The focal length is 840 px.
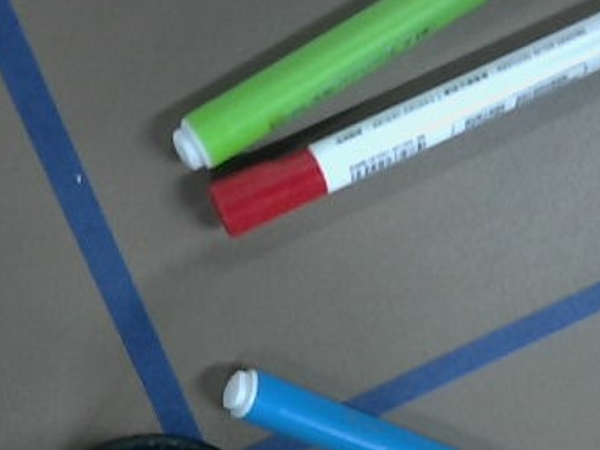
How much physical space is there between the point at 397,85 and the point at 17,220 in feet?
0.384

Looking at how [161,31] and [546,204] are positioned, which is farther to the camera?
[546,204]

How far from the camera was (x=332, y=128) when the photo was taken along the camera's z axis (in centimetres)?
24.9

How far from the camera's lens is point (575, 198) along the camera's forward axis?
273 millimetres

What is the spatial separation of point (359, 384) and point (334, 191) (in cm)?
6.2

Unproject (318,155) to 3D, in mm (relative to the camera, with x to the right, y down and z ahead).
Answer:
(5, -20, 238)

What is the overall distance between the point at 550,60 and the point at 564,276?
72 millimetres

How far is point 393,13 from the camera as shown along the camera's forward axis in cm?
23.8

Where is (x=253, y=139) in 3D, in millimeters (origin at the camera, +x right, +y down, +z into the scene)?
(-13, -24, 235)

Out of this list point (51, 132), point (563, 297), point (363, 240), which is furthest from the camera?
point (563, 297)

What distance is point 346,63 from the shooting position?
0.237 metres

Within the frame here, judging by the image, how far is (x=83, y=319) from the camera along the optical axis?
0.239 metres

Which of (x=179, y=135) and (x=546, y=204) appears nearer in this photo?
(x=179, y=135)

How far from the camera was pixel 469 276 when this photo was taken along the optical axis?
26.8cm

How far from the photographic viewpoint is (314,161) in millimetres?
238

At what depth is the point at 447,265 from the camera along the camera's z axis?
265mm

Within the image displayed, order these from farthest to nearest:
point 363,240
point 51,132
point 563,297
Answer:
point 563,297 > point 363,240 > point 51,132

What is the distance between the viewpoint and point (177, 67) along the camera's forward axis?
23.4 centimetres

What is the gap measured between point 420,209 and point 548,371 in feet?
0.242

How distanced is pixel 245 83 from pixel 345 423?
0.348ft

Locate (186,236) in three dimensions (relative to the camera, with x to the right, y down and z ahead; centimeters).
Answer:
(-3.3, 0.3, 24.3)

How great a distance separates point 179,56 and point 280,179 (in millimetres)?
44

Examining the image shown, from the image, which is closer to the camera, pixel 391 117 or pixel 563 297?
pixel 391 117
